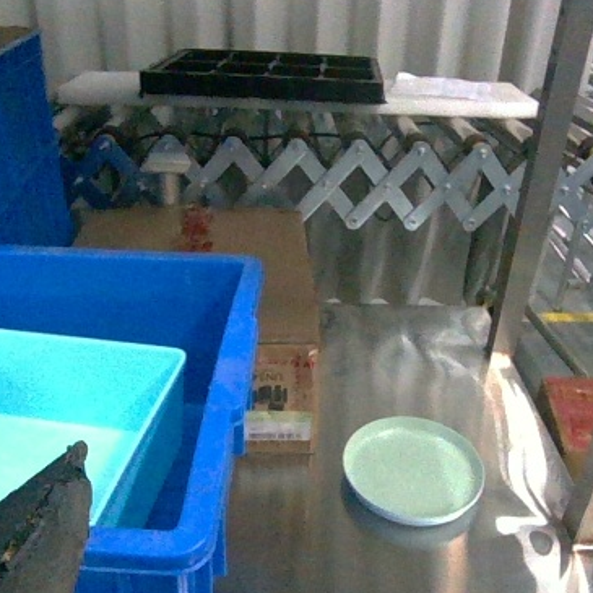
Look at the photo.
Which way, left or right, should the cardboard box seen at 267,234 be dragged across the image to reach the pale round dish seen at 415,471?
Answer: right
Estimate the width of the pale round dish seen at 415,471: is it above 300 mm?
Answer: no
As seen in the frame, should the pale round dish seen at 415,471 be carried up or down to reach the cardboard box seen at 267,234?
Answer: up
